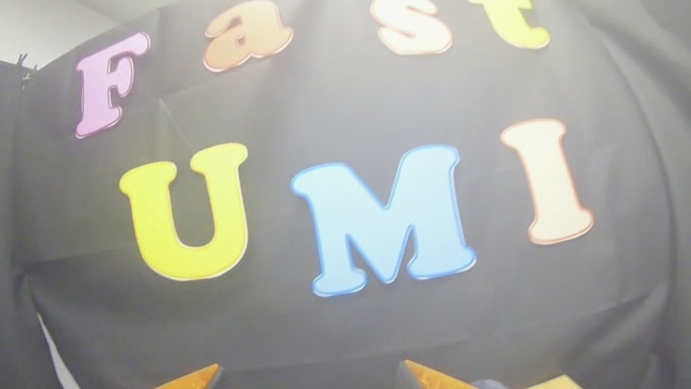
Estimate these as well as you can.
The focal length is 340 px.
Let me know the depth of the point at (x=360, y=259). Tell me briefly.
It's roughly 67.9 cm from the lens.
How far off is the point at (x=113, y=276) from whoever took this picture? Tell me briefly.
Estimated at 69.1 cm.
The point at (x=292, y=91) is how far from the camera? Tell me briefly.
Roughly 71.8 cm.
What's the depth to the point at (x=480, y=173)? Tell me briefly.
Looks like 67.4 cm.
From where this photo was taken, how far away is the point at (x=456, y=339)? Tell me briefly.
The depth is 63.2 cm.
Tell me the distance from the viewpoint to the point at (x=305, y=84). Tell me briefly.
Depth: 71.7 cm.
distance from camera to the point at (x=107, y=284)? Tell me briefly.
About 69.0 cm from the camera.
